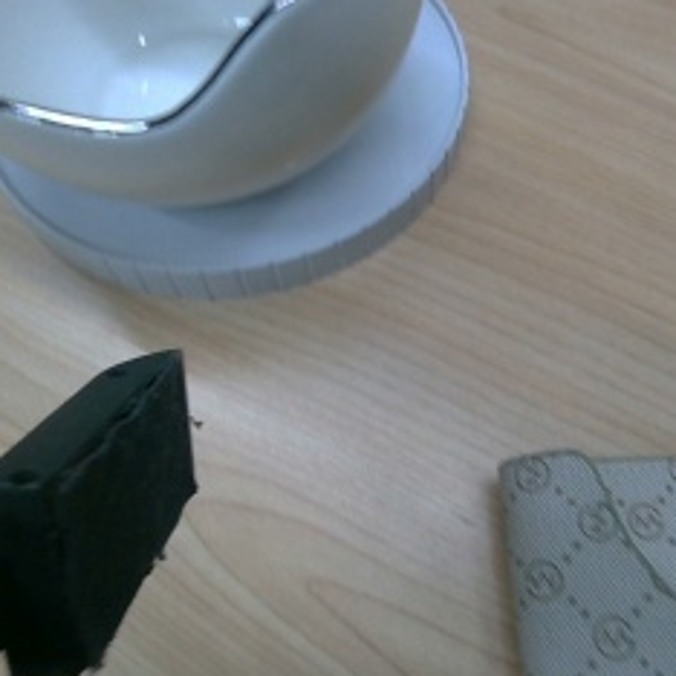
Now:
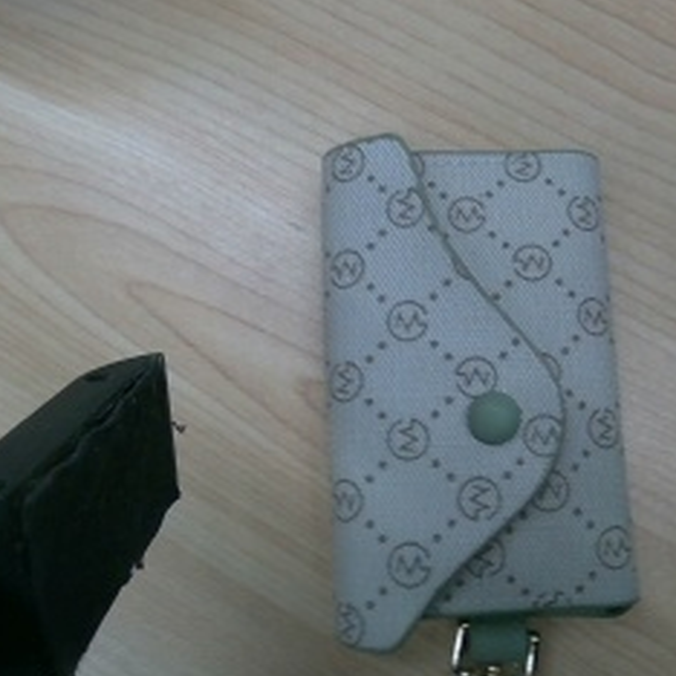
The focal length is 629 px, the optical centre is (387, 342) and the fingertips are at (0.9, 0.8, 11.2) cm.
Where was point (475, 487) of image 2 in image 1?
out of view
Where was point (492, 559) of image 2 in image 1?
out of view
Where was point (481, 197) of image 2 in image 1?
[654, 503]
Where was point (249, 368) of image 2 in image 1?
[430, 670]
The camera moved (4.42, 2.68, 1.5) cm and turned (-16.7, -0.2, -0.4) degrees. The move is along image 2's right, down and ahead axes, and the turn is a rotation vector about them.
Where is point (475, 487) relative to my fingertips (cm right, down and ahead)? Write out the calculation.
Same point in image 1: out of view, so can't triangulate
Depth ≈ 12.3 cm
Right of the camera = (x - centre x) · depth / focal length = (475 - 387) · 12.3 / 629 = 1.7 cm
Down from the camera = (y - centre y) · depth / focal length = (487 - 342) · 12.3 / 629 = 2.8 cm
From the fingertips = (right, down, depth) - fingertips = (1.7, 2.8, 12.3) - (0.9, 0.8, 11.2) = (0.8, 2.0, 1.1) cm
If I closed now, would that point be between the fingertips? no
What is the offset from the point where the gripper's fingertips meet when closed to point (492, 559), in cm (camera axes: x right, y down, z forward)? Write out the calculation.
Same point in image 1: out of view, so can't triangulate
Depth ≈ 12.5 cm
Right of the camera = (x - centre x) · depth / focal length = (492 - 387) · 12.5 / 629 = 2.1 cm
Down from the camera = (y - centre y) · depth / focal length = (559 - 342) · 12.5 / 629 = 4.3 cm
From the fingertips = (right, down, depth) - fingertips = (2.1, 4.3, 12.5) - (0.9, 0.8, 11.2) = (1.2, 3.5, 1.3) cm
If I closed now, would that point be between the fingertips? no
